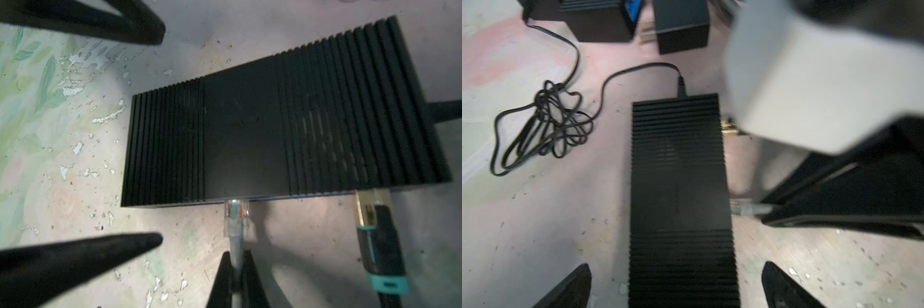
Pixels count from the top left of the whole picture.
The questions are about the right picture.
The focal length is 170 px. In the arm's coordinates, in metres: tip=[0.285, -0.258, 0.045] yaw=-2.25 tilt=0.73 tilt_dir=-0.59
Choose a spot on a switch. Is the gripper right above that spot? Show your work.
Switch: pixel (680, 188)
Going straight down, the gripper lands at: (675, 265)
Error right in the picture ≈ 0.003 m
Error up in the picture ≈ 0.044 m
Picture right, in the arm's axes = (cos(yaw), sin(yaw)) = (cos(-2.25), sin(-2.25)) = (-0.628, -0.778)
Picture up, in the arm's axes = (-sin(yaw), cos(yaw)) = (0.778, -0.628)
Move = error right × picture right + error up × picture up = 0.003 × (-0.628, -0.778) + 0.044 × (0.778, -0.628) = (0.032, -0.030) m
Target = tip + move = (0.285, -0.258) + (0.032, -0.030) = (0.317, -0.288) m
Distance to move = √(0.032² + (-0.030)²) = 0.044 m
Lined up (within 0.02 m)? 0.044 ≥ 0.02, so no
